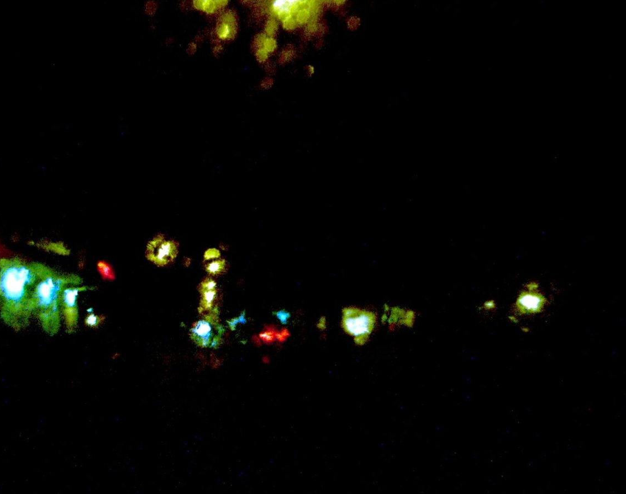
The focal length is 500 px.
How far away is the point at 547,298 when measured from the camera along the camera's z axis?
1497 cm

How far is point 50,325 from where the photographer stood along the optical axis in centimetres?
2065

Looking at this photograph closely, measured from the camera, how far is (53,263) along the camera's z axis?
611 inches

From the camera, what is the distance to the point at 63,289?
22.2 meters

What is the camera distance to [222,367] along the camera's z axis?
64.1 feet

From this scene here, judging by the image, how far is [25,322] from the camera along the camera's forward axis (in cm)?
1761

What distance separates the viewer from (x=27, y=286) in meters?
18.0

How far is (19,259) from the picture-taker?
13.6 metres

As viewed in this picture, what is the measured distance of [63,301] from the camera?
22892mm
